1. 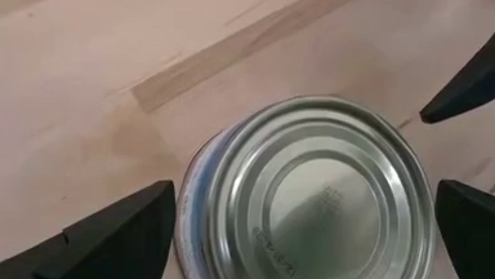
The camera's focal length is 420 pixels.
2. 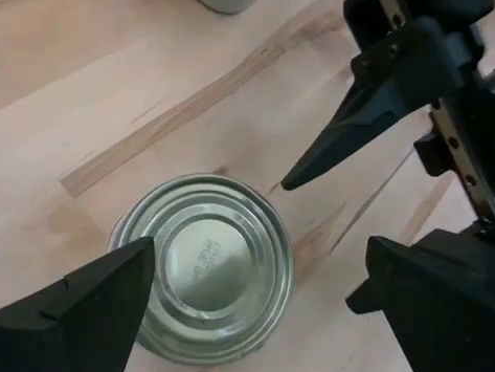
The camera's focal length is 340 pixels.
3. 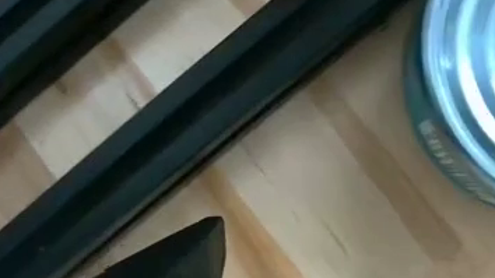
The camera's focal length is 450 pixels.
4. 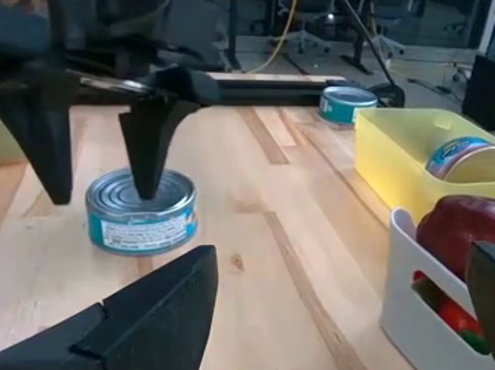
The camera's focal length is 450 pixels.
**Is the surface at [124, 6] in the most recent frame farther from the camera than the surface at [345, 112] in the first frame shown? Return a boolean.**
True

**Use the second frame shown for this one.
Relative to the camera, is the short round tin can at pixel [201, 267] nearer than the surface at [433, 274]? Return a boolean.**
False

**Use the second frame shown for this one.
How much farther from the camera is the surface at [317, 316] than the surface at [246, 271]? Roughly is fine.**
About 6 centimeters.

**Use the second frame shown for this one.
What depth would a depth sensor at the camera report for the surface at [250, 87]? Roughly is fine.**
About 23 centimeters.

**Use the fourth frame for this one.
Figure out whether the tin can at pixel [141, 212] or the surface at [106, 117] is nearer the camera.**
The tin can at pixel [141, 212].

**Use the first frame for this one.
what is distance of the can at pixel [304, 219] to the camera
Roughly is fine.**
About 12 centimeters.

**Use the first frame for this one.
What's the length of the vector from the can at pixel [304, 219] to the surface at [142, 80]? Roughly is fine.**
About 8 centimeters.

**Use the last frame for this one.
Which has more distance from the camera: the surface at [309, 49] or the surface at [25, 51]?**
The surface at [309, 49].

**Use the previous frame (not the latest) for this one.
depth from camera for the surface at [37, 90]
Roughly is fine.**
About 16 centimeters.

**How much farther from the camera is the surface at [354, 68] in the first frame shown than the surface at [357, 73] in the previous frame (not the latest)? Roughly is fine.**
6 centimeters.

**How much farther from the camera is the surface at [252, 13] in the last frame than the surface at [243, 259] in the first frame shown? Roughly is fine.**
425 centimeters.

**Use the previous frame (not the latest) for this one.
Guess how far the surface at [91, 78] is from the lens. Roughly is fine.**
About 16 centimeters.

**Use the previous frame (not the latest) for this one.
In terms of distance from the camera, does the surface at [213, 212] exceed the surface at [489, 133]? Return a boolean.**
True

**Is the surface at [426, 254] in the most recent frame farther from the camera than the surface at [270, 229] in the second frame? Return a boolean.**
True

